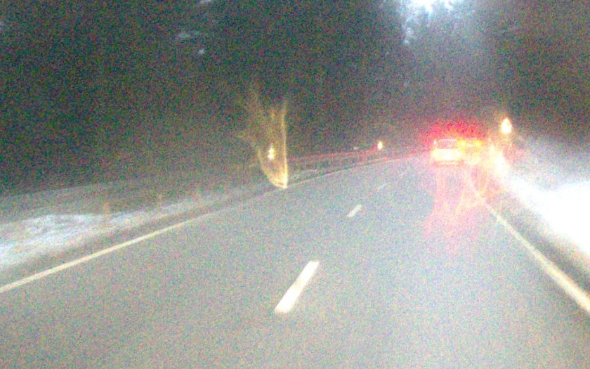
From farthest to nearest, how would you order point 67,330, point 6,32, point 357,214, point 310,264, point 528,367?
point 6,32 → point 357,214 → point 310,264 → point 67,330 → point 528,367

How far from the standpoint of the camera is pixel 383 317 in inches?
395

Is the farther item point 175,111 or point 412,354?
point 175,111

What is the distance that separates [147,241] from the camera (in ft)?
57.1

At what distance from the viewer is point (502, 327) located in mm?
9592

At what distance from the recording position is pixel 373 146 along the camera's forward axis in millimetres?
77986

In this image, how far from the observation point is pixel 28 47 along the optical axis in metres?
29.1

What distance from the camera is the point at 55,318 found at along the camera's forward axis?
1000 cm

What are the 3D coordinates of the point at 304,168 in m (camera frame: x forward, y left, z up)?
(38.72, -0.33, 0.52)

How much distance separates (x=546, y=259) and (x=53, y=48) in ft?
57.7

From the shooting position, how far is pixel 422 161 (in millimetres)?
60505

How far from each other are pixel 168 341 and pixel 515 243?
9.18 m

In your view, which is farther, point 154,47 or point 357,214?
point 154,47

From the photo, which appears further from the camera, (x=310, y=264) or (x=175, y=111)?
(x=175, y=111)

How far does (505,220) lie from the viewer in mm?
21655

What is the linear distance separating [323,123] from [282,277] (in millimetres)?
50609

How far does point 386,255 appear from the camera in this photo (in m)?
15.4

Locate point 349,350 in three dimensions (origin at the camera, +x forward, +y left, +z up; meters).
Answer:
(8.48, -0.41, -1.17)

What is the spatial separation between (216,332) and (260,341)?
1.37 feet

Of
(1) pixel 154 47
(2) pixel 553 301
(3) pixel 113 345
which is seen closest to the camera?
(3) pixel 113 345

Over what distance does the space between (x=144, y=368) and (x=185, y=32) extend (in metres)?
32.3

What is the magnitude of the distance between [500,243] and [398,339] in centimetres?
814

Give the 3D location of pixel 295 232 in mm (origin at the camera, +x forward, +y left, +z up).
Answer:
(18572, -12, -743)
